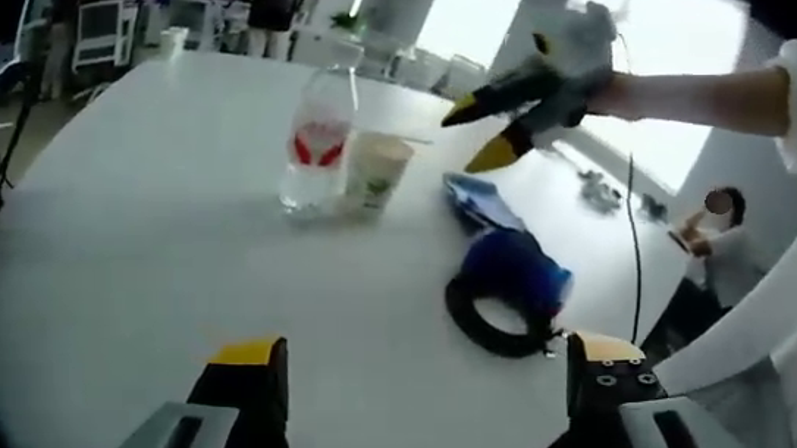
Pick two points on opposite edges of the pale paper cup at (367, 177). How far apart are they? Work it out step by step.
Actual span: about 9.4 cm
Edges: (351, 209), (389, 136)
Span in pixels = sqrt((389 - 351)^2 + (209 - 136)^2) = 82 px
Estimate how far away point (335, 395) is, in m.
0.170
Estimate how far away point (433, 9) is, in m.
3.934
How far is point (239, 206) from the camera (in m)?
0.282
